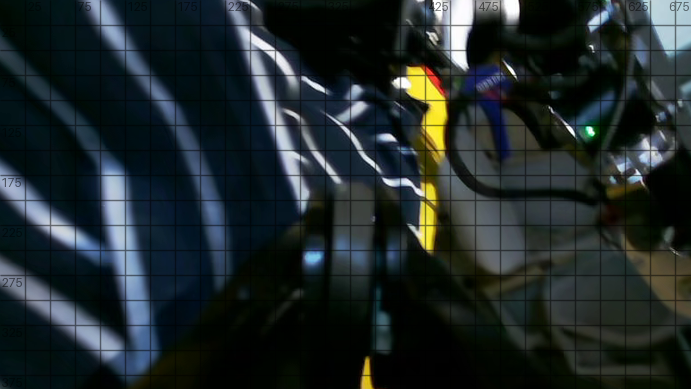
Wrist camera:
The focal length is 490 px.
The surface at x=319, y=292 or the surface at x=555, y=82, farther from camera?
the surface at x=555, y=82
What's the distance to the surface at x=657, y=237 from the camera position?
31.1 centimeters
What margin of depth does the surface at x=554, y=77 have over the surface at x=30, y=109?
14.5 centimeters
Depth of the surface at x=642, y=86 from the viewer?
29.9 centimeters
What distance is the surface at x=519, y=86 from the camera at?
31.0 centimeters
